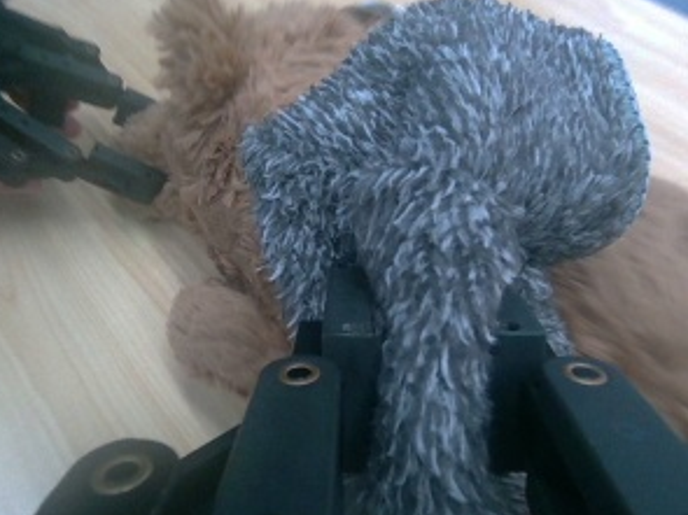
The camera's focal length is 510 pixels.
At what distance from the camera does the grey fuzzy garment located at (455, 159) appear in millimetres? Roughly is fine. Don't use digits. Ninety-one millimetres
Between the point at (213, 68) and the point at (36, 341), how much farther out is the latter in millimetres? Roughly is fine. Don't use digits. Thirty-seven millimetres
